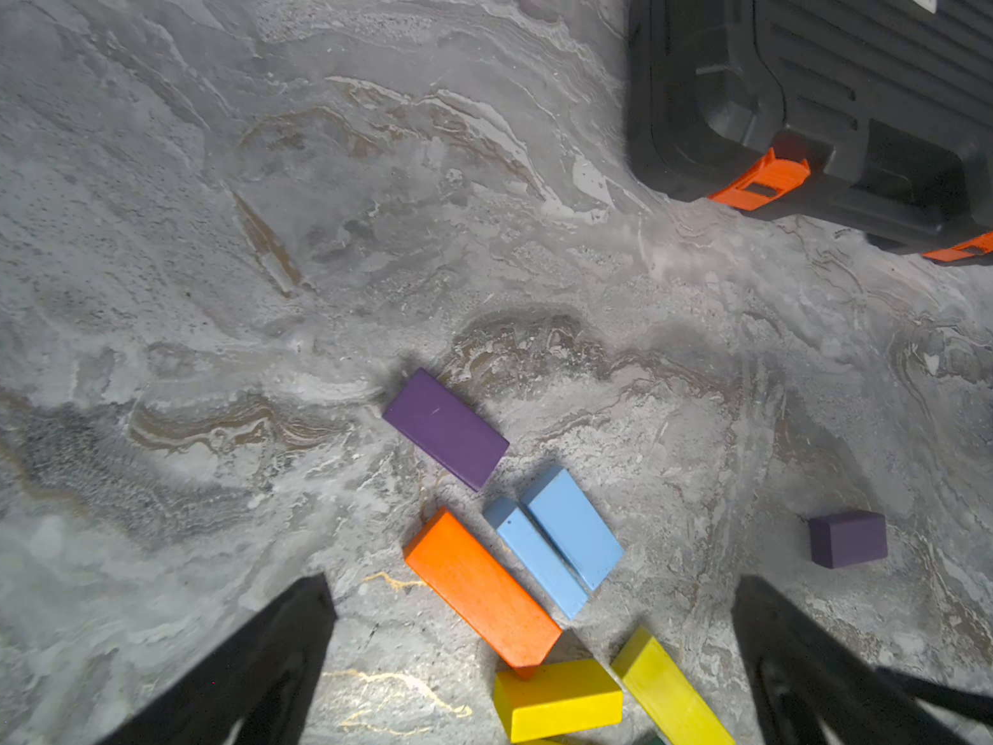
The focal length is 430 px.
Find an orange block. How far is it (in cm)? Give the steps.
Pixel: (449, 561)
Edges: (421, 531), (546, 656)
Size in the image = sqrt((546 - 421)**2 + (656 - 531)**2) = 177 px
Real size ~ 9.0 cm
Depth = focal length * real size / size in the image = 430 * 9.0 / 177 = 21.9 cm
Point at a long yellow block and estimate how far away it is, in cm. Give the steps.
Pixel: (645, 666)
Edges: (651, 718), (692, 687)
Size in the image = sqrt((692 - 651)**2 + (718 - 687)**2) = 51 px
Real size ~ 2.9 cm
Depth = focal length * real size / size in the image = 430 * 2.9 / 51 = 24.5 cm
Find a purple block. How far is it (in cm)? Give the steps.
Pixel: (424, 412)
Edges: (401, 391), (494, 467)
Size in the image = sqrt((494 - 401)**2 + (467 - 391)**2) = 120 px
Real size ~ 5.9 cm
Depth = focal length * real size / size in the image = 430 * 5.9 / 120 = 21.1 cm
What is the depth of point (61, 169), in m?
0.18
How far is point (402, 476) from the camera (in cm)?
21.7
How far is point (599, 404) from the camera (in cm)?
26.1
